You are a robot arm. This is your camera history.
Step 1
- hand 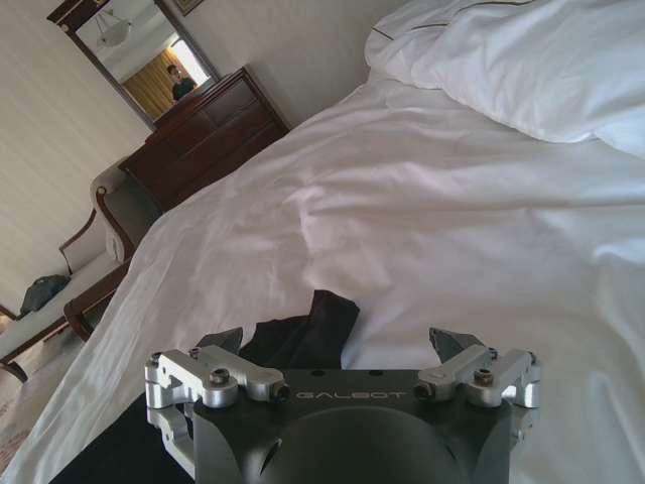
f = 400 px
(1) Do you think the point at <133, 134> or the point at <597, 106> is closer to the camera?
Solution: point at <597, 106>
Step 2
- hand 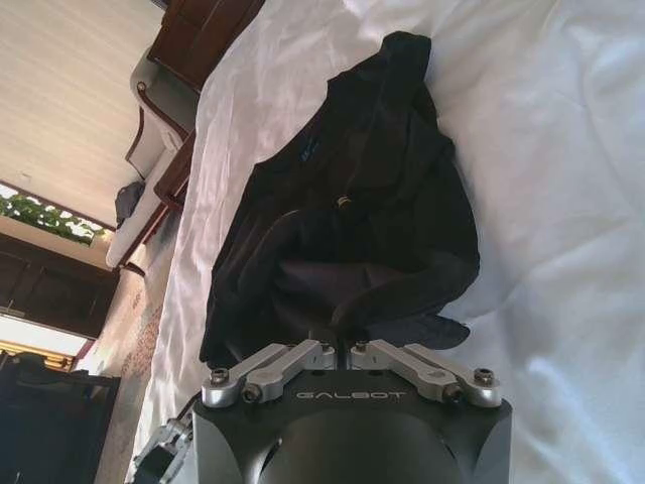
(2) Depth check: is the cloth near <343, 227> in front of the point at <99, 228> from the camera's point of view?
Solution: Yes.
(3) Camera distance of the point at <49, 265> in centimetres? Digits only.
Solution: 453.1
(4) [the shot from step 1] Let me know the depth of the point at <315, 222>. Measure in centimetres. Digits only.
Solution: 66.9
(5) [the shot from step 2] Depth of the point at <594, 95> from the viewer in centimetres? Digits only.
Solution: 26.5
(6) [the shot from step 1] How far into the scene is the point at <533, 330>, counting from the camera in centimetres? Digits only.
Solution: 31.4
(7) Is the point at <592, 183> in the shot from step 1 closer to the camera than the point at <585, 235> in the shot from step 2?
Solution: No.
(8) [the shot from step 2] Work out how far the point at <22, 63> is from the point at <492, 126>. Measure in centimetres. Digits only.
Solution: 404.6
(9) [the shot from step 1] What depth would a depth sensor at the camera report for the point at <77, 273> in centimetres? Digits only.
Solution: 337.8
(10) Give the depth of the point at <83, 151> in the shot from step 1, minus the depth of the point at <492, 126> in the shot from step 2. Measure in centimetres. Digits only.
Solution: 290.4
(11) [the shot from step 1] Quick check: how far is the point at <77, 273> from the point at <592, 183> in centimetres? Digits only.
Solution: 381.4
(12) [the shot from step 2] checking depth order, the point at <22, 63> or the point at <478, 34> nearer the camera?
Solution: point at <478, 34>
